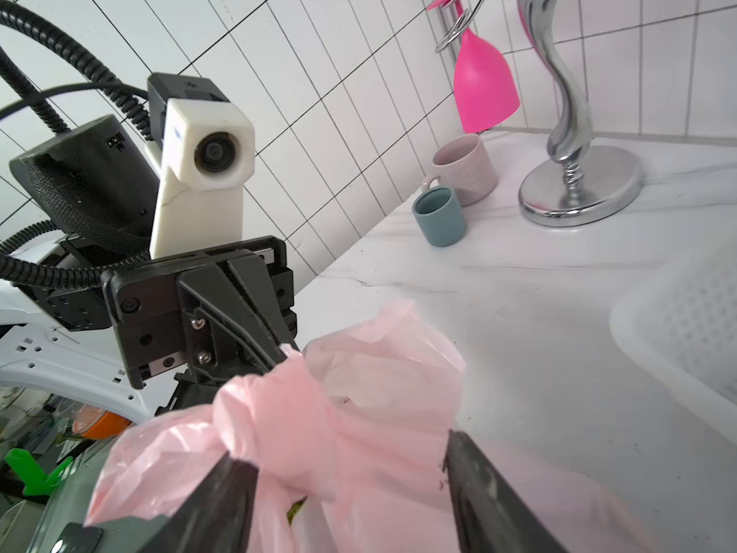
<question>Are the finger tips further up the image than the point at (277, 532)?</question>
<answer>yes</answer>
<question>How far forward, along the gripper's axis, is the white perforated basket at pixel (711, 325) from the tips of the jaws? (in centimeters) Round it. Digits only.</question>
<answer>14</answer>
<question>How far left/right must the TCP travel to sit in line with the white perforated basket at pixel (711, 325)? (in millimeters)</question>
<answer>285 to the right</answer>
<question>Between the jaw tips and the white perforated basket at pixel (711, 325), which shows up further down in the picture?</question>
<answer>the jaw tips</answer>
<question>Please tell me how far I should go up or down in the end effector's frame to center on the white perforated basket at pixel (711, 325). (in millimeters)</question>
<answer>56 down</answer>
